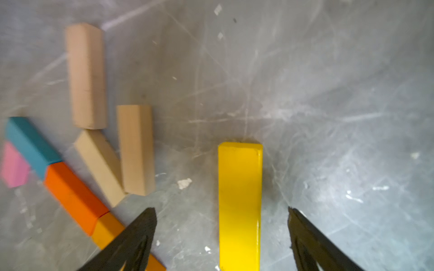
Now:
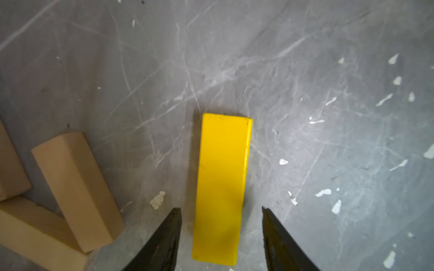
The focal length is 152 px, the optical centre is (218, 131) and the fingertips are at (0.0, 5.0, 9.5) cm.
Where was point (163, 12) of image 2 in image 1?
[248, 35]
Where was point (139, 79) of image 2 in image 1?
[206, 85]
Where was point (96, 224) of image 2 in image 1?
[138, 177]
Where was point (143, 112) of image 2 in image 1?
[199, 112]
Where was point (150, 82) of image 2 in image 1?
[214, 91]
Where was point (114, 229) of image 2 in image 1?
[147, 187]
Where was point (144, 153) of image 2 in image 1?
[188, 144]
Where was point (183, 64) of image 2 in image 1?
[247, 88]
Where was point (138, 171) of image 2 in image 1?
[178, 154]
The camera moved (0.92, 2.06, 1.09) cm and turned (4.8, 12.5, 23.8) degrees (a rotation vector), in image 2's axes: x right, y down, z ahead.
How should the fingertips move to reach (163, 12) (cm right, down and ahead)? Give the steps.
In image 1: (248, 35)
Lens distortion: small
Without the rotation = (248, 35) rotated by (-4.8, -12.5, -23.8) degrees = (178, 54)
Parallax in y = 54 - 12 = 42 px
Pixels from centre = 54 - 131 = -77 px
Depth = (focal length * move down - pixels from centre * move ahead) / parallax = (152 * 2.06 - (-77) * 1.09) / 42 = (313.12 - (-83.93)) / 42 = 397.05 / 42 = 9.5 cm
Right of the camera ~ -3.4 cm
Down from the camera ~ -6.9 cm
Offset = (right, down, depth) - fingertips = (-3.4, -6.9, 9.5) - (0.0, 5.0, 9.5) = (-3.4, -11.9, 0.0) cm
Between the fingers? no
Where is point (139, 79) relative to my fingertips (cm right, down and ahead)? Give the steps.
In image 1: (206, 85)
Lens distortion: small
Without the rotation = (206, 85) rotated by (-4.8, -12.5, -23.8) degrees = (157, 112)
Parallax in y = 112 - 79 = 33 px
Pixels from centre = 112 - 131 = -19 px
Depth = (focal length * move down - pixels from centre * move ahead) / parallax = (152 * 2.06 - (-19) * 1.09) / 33 = (313.12 - (-20.71)) / 33 = 333.83 / 33 = 10.1 cm
Right of the camera ~ -5.2 cm
Down from the camera ~ -3.2 cm
Offset = (right, down, depth) - fingertips = (-5.2, -3.2, 10.1) - (0.0, 5.0, 9.5) = (-5.2, -8.2, 0.6) cm
Between the fingers? no
